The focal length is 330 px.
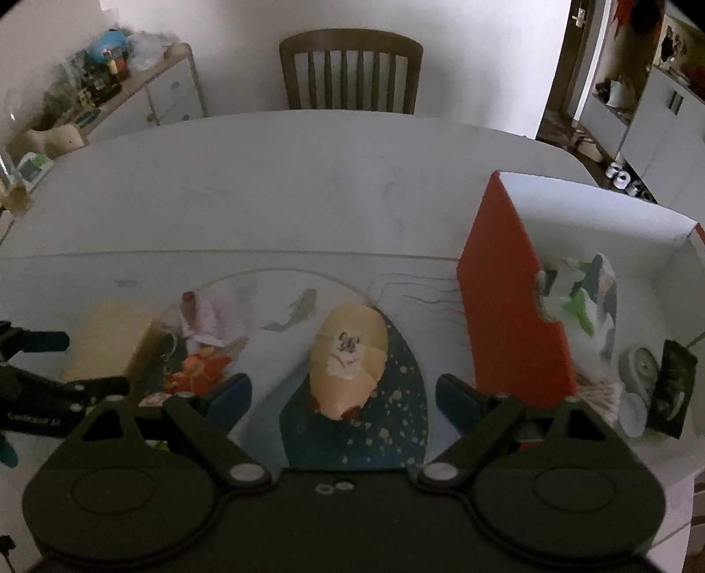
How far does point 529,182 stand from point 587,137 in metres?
2.692

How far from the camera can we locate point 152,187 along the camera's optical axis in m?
0.372

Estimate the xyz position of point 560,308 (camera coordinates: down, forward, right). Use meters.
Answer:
(0.004, 0.191, 0.147)

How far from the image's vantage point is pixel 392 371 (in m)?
0.236

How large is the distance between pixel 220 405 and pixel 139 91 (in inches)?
38.65

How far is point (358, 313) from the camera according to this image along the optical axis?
21.4 centimetres

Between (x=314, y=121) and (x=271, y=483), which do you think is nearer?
(x=271, y=483)

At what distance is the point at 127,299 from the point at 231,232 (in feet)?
0.424

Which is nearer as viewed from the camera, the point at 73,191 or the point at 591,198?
the point at 591,198

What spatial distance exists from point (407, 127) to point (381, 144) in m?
0.069

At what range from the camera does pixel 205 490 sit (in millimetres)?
48

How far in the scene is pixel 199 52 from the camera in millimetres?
830

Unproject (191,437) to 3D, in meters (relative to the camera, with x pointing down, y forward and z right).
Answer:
(0.032, 0.067, -0.036)

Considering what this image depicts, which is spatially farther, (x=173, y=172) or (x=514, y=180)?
(x=173, y=172)

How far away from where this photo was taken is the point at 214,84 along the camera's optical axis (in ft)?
3.138

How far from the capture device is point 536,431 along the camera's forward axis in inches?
3.05

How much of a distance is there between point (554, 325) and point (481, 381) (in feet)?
0.325

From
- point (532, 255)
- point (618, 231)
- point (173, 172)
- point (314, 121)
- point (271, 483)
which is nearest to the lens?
point (271, 483)

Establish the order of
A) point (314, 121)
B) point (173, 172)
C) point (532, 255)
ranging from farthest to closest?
1. point (314, 121)
2. point (173, 172)
3. point (532, 255)

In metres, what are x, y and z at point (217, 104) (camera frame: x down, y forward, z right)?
(-0.762, 1.030, -0.494)

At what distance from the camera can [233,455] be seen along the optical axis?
62 millimetres

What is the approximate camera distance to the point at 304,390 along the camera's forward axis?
0.753ft

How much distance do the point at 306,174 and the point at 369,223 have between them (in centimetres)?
11.0
